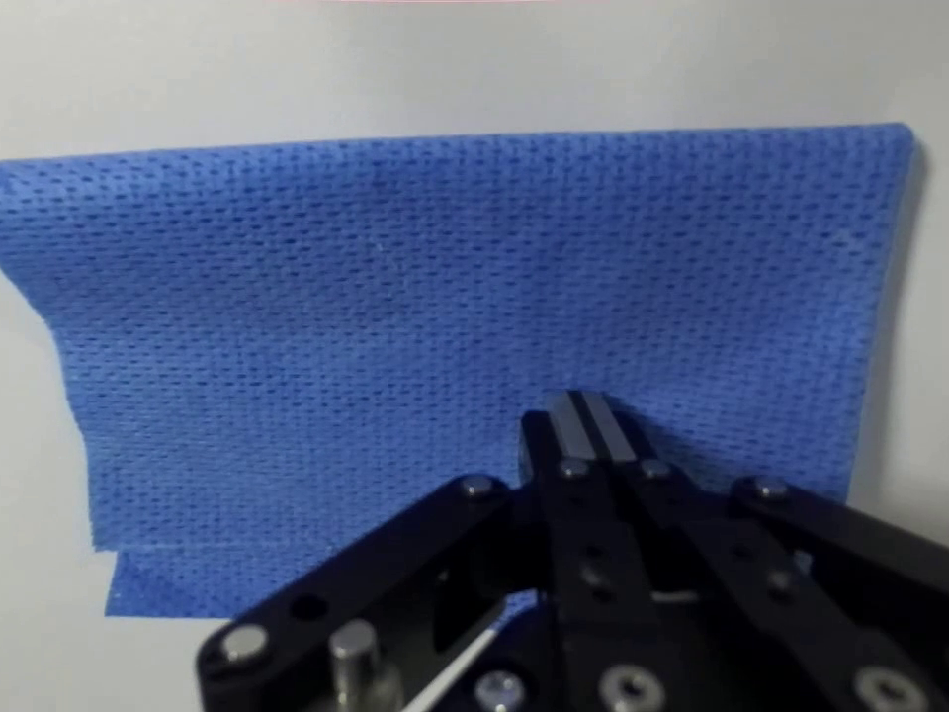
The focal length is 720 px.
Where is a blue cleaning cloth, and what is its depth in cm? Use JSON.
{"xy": [317, 303], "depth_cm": 16.4}
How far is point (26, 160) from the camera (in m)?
0.163
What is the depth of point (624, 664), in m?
0.076
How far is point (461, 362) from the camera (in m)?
0.169
